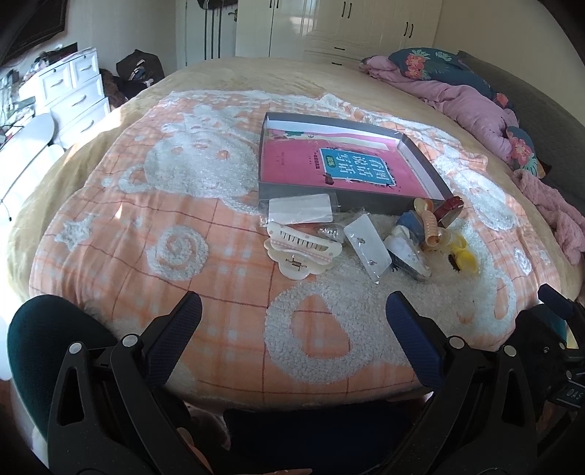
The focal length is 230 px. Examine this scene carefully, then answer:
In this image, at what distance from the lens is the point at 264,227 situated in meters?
0.25

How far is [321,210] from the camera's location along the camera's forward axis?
24.5cm

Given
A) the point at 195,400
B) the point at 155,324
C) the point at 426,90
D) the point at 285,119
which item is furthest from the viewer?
the point at 426,90

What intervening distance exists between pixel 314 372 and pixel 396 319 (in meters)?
0.11

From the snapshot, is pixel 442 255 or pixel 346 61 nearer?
pixel 442 255

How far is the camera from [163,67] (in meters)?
2.02

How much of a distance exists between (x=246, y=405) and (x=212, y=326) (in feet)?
0.26

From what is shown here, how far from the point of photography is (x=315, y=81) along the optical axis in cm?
81.6

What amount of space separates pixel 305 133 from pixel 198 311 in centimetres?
40.2

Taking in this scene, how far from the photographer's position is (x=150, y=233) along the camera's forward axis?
0.729 ft

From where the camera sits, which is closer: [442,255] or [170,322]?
[170,322]

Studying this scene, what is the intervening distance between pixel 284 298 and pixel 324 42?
9.282 ft

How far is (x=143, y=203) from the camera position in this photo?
24.8cm

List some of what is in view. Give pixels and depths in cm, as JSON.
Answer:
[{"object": "blanket", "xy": [146, 237], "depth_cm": 21.9}, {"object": "dark red watch", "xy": [452, 208], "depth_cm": 24.1}, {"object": "shallow grey box", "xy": [421, 160], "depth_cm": 37.7}]

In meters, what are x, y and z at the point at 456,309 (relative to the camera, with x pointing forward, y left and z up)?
(0.202, -0.193, -0.090)

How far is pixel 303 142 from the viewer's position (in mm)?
384

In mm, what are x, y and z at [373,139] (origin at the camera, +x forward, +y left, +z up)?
(432, -176, 202)

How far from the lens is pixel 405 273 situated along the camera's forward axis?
234 mm
